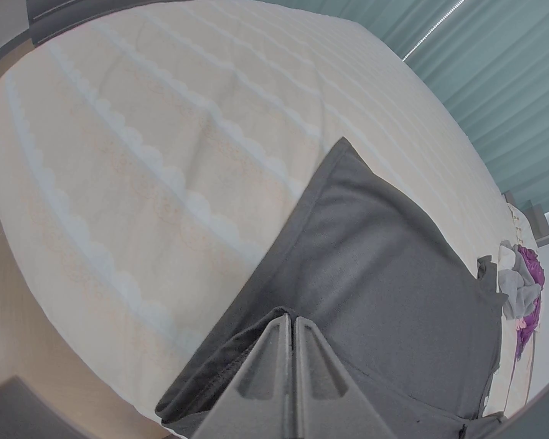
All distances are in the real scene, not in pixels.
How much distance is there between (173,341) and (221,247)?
0.074m

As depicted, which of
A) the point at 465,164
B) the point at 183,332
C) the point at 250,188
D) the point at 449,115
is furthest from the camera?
the point at 449,115

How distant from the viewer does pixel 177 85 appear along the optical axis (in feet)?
0.593

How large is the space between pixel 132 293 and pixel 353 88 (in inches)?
17.23

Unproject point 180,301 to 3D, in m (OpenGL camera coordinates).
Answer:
(-0.064, -0.055, -0.122)

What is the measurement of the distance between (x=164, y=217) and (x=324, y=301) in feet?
0.460

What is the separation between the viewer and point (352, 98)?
0.299 metres

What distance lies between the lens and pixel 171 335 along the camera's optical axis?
0.113 metres

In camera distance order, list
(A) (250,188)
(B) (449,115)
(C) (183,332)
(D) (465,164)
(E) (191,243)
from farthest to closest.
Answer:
(B) (449,115), (D) (465,164), (A) (250,188), (E) (191,243), (C) (183,332)

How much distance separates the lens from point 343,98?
0.938ft

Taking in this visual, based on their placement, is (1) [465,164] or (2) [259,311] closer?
(2) [259,311]

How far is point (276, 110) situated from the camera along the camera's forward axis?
0.706ft

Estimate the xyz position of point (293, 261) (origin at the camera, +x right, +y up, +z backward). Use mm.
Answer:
(15, -33, -157)

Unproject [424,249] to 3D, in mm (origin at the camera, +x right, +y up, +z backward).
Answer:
(206, -41, -227)

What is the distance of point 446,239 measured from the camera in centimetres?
26.7

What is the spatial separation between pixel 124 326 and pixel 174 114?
0.180m

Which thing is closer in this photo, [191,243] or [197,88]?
[191,243]

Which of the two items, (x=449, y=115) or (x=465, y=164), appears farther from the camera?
(x=449, y=115)

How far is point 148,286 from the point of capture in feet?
0.387

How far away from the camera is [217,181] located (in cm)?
16.1

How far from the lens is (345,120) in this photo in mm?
261

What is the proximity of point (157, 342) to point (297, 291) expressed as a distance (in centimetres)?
10.6

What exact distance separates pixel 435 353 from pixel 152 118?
16.38 inches
